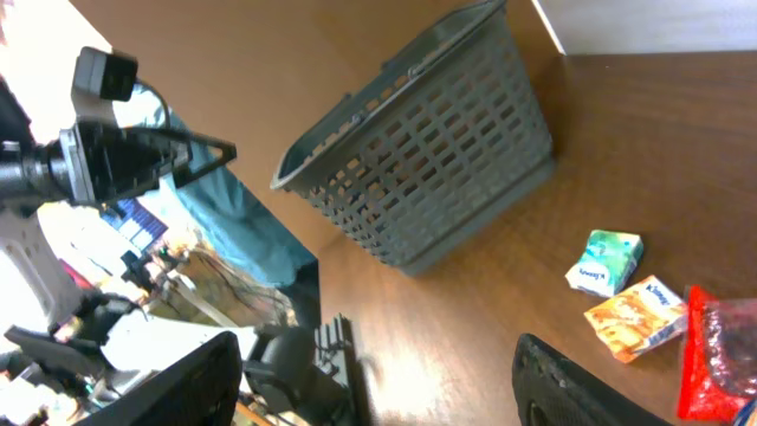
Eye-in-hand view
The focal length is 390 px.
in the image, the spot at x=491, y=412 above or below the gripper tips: below
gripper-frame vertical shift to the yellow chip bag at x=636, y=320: 16.1 cm down
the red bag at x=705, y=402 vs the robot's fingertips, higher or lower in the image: lower
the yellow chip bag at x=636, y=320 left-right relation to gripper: right
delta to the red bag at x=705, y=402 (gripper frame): 23.8 cm right, then 16.9 cm down, then 12.3 cm forward
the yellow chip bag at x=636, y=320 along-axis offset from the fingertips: 20.2 cm
